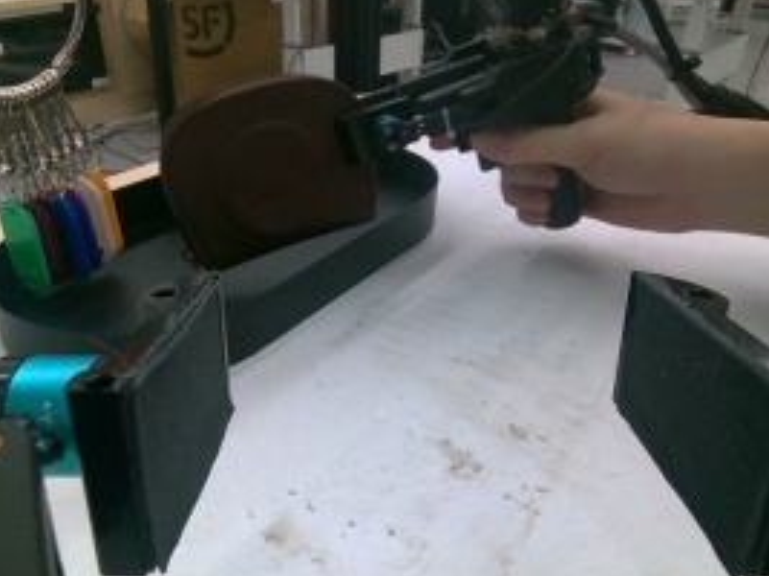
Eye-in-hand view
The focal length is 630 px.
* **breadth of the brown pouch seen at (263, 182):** 3.6 inches.
